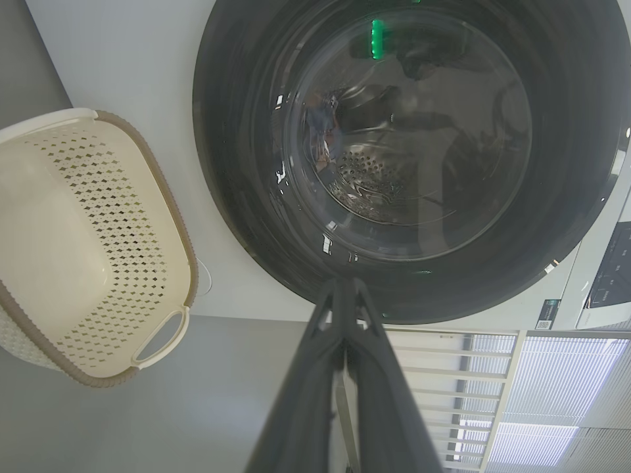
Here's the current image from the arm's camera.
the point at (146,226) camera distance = 49 cm.
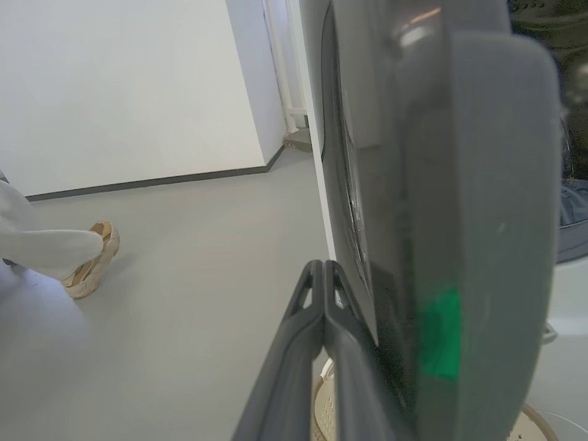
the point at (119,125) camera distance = 149 cm.
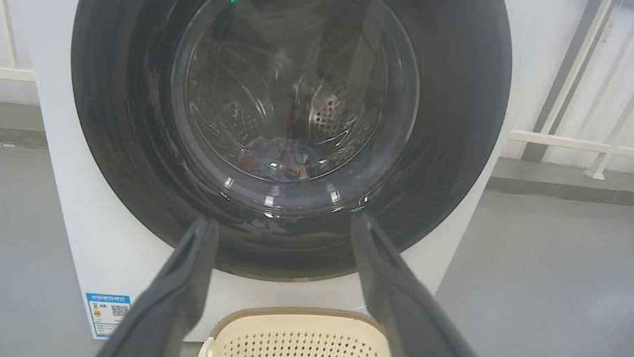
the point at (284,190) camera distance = 45 cm.
